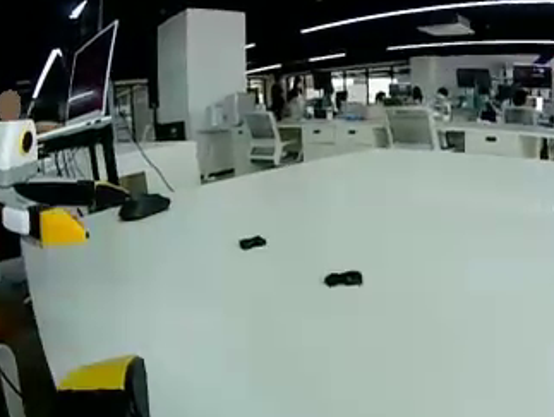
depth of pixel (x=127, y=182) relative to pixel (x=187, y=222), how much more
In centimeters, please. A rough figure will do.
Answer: 159
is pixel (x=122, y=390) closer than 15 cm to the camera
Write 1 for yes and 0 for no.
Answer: 1
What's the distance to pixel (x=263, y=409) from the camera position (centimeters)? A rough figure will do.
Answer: 18
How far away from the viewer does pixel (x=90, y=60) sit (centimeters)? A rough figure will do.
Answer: 90
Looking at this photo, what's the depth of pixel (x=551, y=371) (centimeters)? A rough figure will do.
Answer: 16
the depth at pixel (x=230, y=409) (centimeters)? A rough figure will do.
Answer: 18
